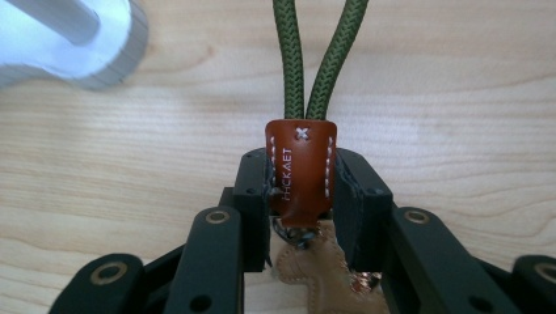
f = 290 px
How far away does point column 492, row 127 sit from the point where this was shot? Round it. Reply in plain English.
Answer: The image puts point column 492, row 127 at a depth of 5 inches.
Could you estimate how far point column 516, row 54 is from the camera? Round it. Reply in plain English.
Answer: The camera sees point column 516, row 54 at a depth of 5 inches.
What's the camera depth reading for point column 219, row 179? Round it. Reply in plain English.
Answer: Point column 219, row 179 appears at a camera distance of 6 inches.
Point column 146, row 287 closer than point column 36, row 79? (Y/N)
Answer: Y
